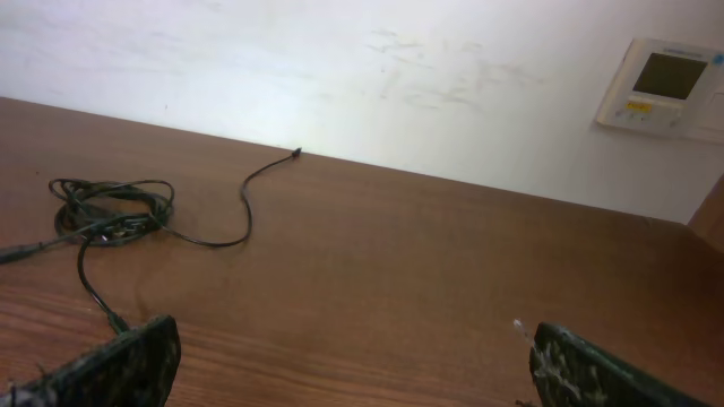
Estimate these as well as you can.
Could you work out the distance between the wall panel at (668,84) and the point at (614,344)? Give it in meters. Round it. 0.41
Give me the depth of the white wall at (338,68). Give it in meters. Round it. 0.56
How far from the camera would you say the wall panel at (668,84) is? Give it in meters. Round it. 0.53
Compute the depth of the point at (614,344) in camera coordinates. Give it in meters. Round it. 0.35
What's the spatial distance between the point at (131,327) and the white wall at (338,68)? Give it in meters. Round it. 0.44
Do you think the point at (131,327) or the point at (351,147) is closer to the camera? point at (131,327)
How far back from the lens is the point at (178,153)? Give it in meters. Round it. 0.55
